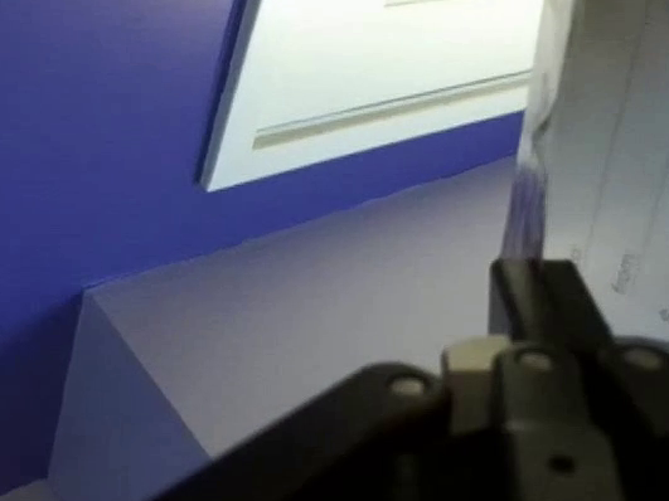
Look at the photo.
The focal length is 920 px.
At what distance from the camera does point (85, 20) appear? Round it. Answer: About 65 centimeters from the camera.
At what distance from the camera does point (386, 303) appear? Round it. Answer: About 96 centimeters from the camera.
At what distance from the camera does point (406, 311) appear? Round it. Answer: About 96 centimeters from the camera.
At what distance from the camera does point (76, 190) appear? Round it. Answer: About 75 centimeters from the camera.
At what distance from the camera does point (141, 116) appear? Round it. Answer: About 74 centimeters from the camera.
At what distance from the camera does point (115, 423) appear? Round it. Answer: About 86 centimeters from the camera.
